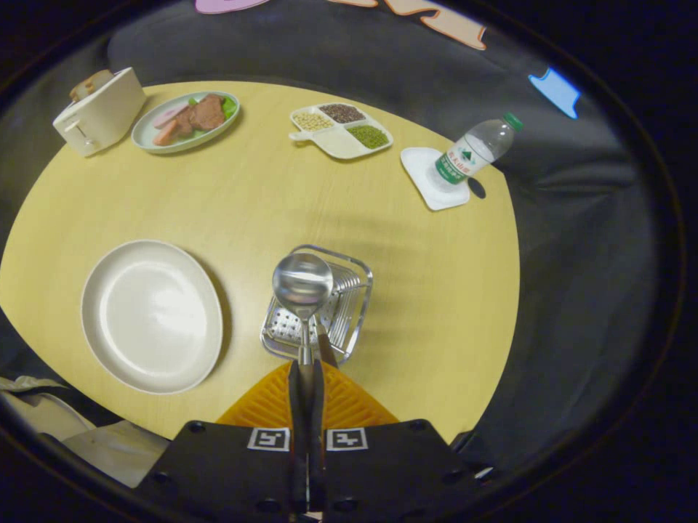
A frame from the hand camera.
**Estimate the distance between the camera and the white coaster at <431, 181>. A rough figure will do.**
39 centimetres.

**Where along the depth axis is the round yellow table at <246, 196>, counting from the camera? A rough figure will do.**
30 centimetres.

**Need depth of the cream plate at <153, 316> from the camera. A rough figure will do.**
22 centimetres.

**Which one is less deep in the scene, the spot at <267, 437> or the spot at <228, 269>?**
The spot at <267, 437>.

